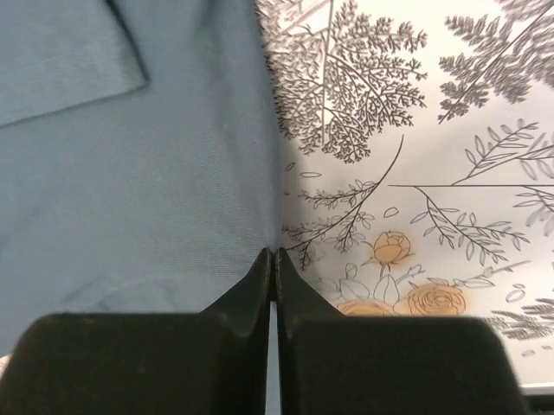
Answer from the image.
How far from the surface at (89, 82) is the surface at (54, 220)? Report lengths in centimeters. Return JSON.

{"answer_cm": 10.4}

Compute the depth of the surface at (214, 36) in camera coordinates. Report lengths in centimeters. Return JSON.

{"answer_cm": 13.0}

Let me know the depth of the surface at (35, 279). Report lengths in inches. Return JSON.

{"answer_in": 10.0}

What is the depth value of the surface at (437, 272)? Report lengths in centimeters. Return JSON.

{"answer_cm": 15.9}

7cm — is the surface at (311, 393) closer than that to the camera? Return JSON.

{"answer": true}

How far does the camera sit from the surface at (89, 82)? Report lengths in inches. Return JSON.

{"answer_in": 6.0}

